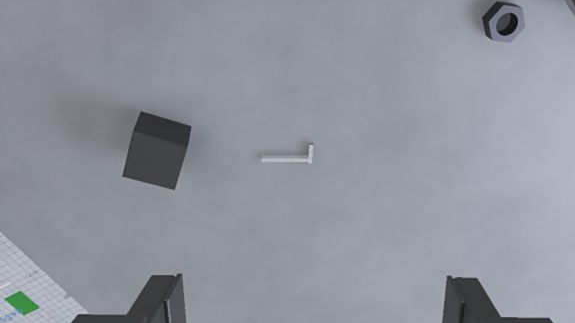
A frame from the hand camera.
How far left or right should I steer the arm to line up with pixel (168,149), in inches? 3.1 inches to the left
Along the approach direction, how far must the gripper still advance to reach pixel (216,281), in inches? 7.3 inches
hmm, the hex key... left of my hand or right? left
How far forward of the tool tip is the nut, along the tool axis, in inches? 6.4 inches
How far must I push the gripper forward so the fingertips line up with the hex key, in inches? 6.5 inches
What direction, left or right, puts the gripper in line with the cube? left
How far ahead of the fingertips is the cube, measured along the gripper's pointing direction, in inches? 5.0 inches
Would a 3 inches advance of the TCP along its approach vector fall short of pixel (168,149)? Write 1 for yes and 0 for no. 1
